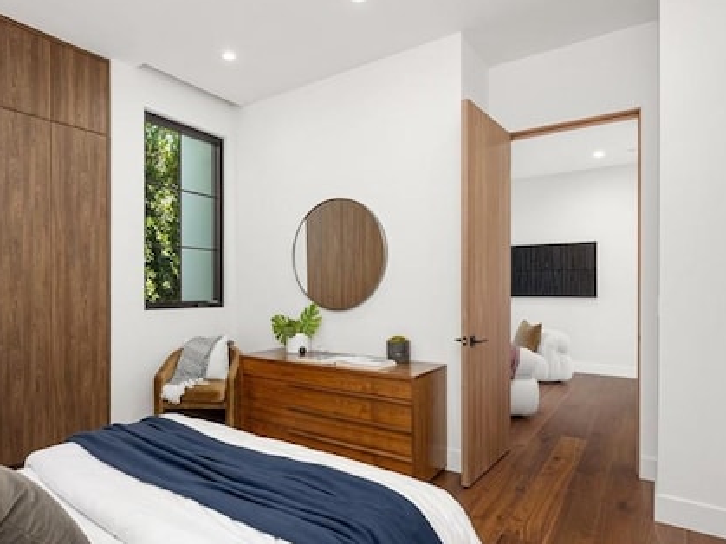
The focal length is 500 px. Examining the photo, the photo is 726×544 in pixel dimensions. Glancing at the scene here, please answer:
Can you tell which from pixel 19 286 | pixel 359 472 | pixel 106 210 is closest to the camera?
pixel 359 472

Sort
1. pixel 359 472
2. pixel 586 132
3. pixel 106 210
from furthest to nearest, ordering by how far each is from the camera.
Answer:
pixel 586 132 → pixel 106 210 → pixel 359 472

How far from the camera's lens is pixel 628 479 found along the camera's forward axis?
122 inches

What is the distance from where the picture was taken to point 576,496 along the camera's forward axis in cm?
283

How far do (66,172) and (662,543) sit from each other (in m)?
3.92

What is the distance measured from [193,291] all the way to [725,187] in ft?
11.7

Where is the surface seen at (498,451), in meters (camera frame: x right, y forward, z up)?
(0.91, 3.38, -1.23)

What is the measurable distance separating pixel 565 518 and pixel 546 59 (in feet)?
9.68

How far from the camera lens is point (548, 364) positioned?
6.17m

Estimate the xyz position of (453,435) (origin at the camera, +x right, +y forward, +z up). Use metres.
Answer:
(0.59, 3.28, -1.09)

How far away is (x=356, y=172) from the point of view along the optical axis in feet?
12.2

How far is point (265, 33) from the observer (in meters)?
3.21

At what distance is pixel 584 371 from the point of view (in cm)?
700

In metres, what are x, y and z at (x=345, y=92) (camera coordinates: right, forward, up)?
(-0.15, 3.81, 1.33)

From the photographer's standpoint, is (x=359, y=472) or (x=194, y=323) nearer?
(x=359, y=472)

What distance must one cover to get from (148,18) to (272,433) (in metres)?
2.76

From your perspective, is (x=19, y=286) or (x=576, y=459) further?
(x=576, y=459)

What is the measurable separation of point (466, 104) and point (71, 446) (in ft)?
8.66

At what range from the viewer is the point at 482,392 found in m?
3.09

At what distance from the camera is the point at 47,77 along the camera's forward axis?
3070 millimetres

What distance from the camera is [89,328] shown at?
3.21 m

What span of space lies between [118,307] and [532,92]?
3319 millimetres
